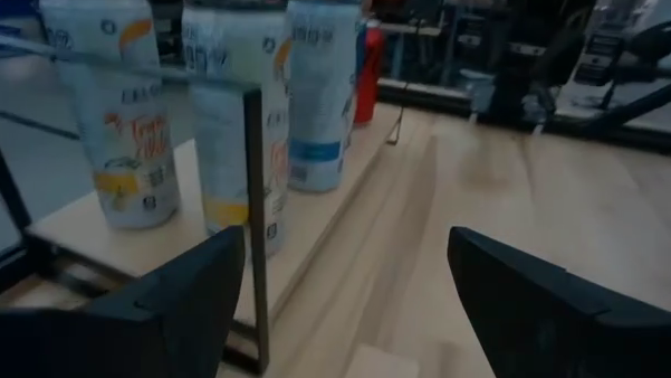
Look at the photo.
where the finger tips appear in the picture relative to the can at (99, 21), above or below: below
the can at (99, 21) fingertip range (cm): 18.2
